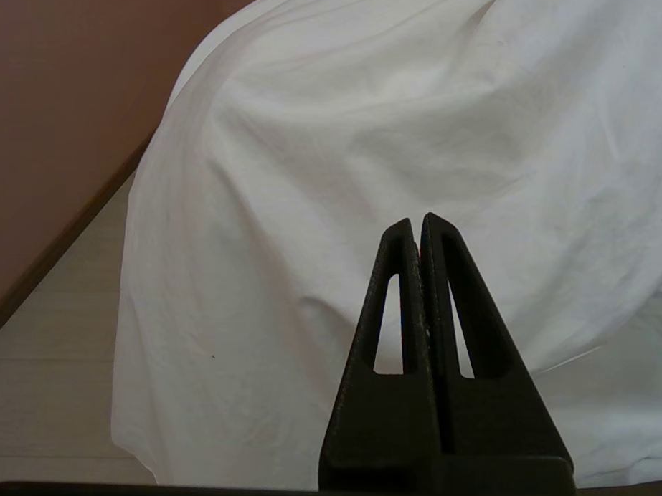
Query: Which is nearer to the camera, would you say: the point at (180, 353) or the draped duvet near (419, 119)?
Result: the draped duvet near (419, 119)
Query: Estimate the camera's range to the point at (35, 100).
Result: About 124.8 cm from the camera.
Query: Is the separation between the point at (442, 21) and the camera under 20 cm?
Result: no
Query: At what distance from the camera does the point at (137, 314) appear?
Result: The point at (137, 314) sits about 36.4 cm away.
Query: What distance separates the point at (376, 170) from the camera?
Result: Its depth is about 27.4 cm.
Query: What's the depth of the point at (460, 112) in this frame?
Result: The depth is 27.6 cm.
